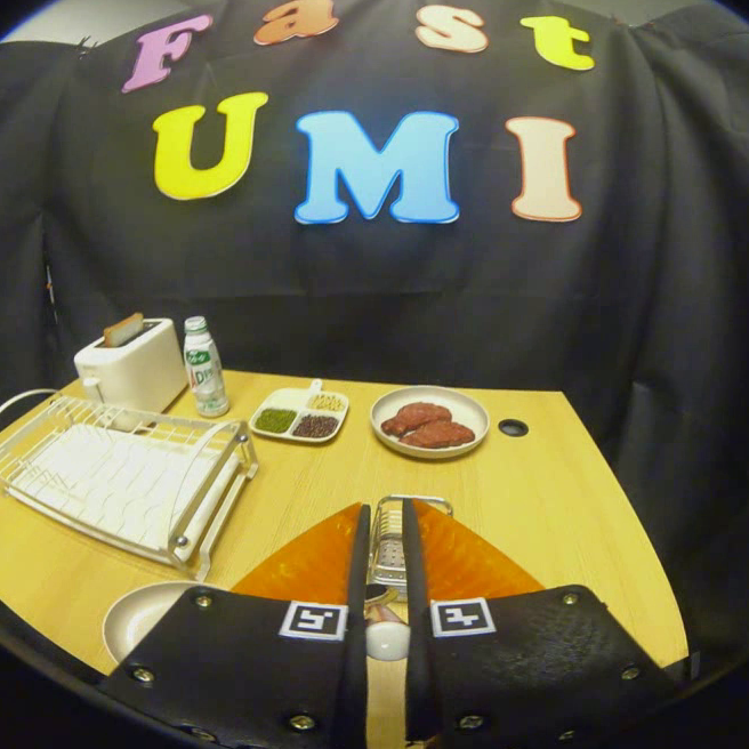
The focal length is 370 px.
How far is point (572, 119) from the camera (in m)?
0.621
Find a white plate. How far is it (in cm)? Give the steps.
Location: (454, 401)
Edge pixels: (371, 422), (489, 422)
Size in the image = 489 - 371 = 118 px
True size ~ 19.8 cm
Depth = focal length * true size / size in the image = 370 * 19.8 / 118 = 62.1 cm
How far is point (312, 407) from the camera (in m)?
0.654
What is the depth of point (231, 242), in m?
0.753
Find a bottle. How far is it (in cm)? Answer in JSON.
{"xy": [201, 352], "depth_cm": 57.0}
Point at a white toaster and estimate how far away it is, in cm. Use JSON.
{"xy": [135, 375], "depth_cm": 52.4}
